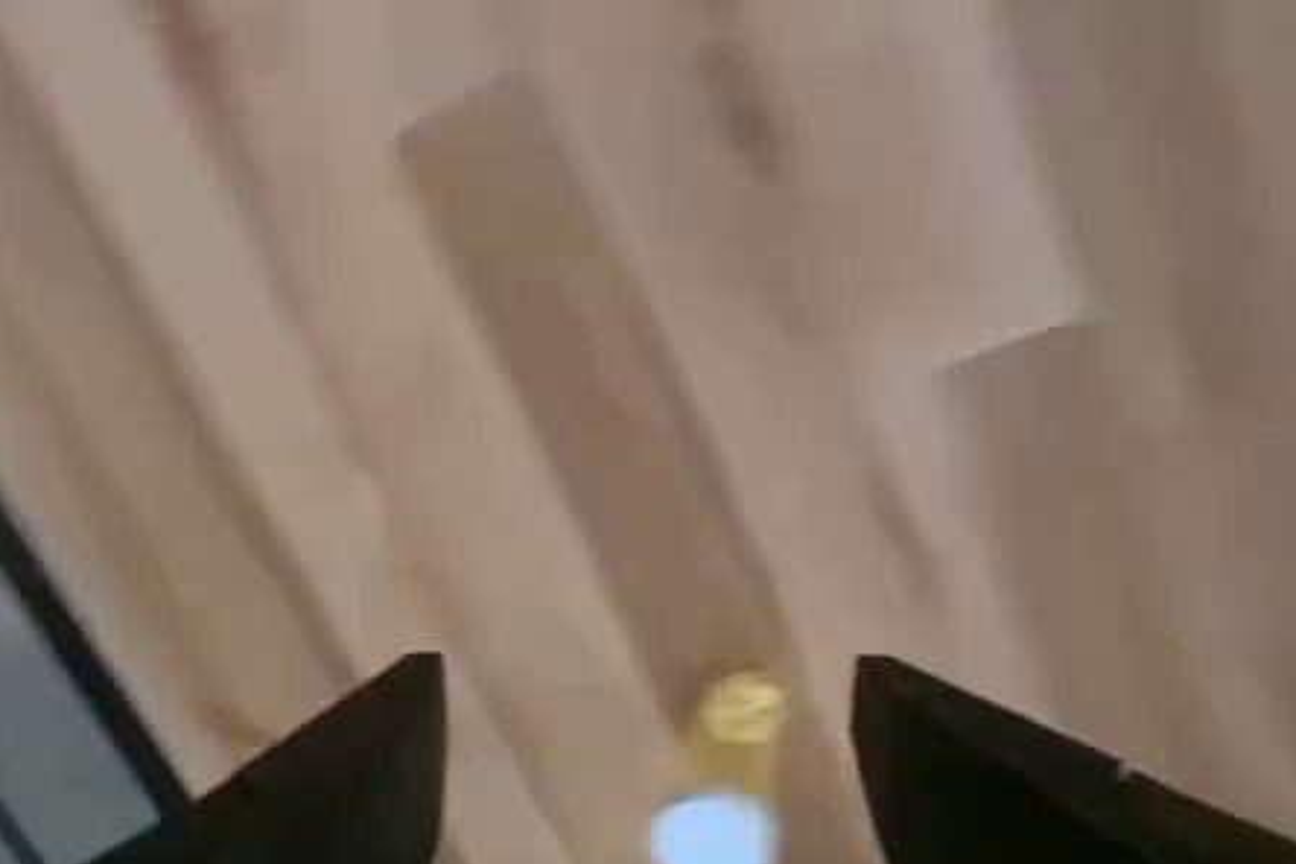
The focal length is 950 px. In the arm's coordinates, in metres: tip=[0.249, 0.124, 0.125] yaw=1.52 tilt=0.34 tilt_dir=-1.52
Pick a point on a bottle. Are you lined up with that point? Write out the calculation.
Bottle: pixel (719, 804)
Spot straight below the gripper: (814, 387)
Error right in the picture: about -0.007 m
Error up in the picture: about -0.091 m
Picture right, in the arm's axes = (cos(yaw), sin(yaw)) = (cos(1.52), sin(1.52)) = (0.051, 0.999)
Picture up, in the arm's axes = (-sin(yaw), cos(yaw)) = (-0.999, 0.051)
Move = error right * picture right + error up * picture up = -0.007 * (0.051, 0.999) + (-0.091) * (-0.999, 0.051) = (0.091, -0.012) m
Target = tip + move = (0.249, 0.124) + (0.091, -0.012) = (0.340, 0.112) m
Length of the move = sqrt(0.091^2 + (-0.012)^2) = 0.092 m
Lined up (within 0.02 m)? 0.092 >= 0.02, so no
